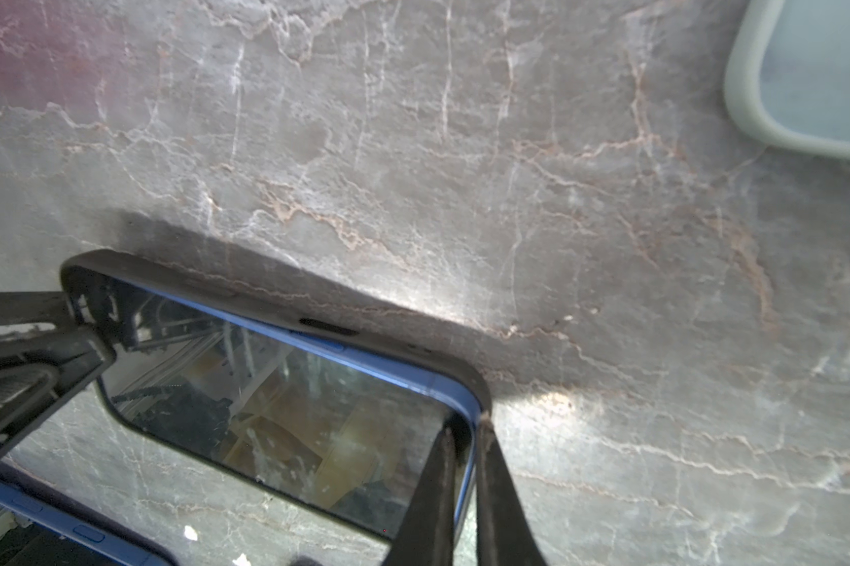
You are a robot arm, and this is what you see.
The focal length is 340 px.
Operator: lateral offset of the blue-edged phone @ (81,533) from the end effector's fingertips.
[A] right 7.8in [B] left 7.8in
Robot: [B] left 7.8in
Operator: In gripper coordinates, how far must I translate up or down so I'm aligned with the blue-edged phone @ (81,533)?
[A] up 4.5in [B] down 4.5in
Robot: [B] down 4.5in
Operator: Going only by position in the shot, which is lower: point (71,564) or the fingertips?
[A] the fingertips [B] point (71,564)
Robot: [B] point (71,564)
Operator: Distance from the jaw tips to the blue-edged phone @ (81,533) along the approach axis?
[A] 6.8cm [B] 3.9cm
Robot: [B] 3.9cm
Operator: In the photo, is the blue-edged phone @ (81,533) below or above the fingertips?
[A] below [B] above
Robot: [A] below
